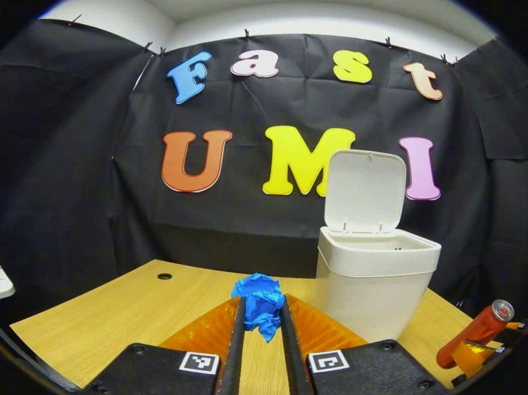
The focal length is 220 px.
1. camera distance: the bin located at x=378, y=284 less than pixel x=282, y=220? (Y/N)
Y
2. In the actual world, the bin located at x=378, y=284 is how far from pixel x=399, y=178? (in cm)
28.8cm
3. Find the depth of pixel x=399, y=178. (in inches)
16.0in
